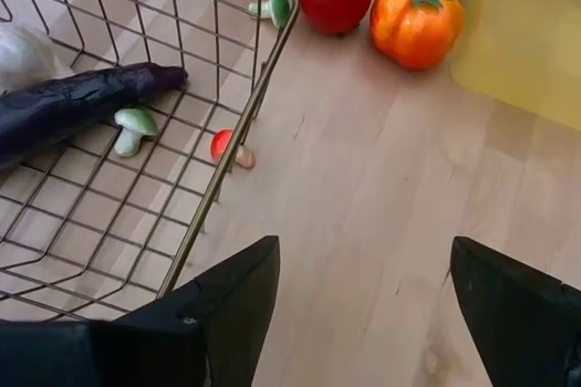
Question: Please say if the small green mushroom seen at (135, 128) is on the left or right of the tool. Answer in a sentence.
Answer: With the gripper as reference, the small green mushroom seen at (135, 128) sits to the left.

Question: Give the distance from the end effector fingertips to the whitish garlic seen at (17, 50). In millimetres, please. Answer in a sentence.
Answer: The distance from the fingertips to the whitish garlic seen at (17, 50) is 282 mm.

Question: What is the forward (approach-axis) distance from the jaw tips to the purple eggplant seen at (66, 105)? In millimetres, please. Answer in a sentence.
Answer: Counting only the direction the gripper points, the purple eggplant seen at (66, 105) is ahead of the jaw tips by 148 mm.

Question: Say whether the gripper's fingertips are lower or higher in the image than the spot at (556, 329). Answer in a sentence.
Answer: In the image, the gripper's fingertips appear higher than the spot at (556, 329).

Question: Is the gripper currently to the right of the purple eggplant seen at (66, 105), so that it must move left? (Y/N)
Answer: Y

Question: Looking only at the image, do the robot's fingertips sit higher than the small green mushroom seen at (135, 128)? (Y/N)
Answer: N.

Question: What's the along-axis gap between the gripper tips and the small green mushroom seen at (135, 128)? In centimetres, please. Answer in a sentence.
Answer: In the gripper's forward direction, the gap from the tips to the small green mushroom seen at (135, 128) measures 16.4 cm.

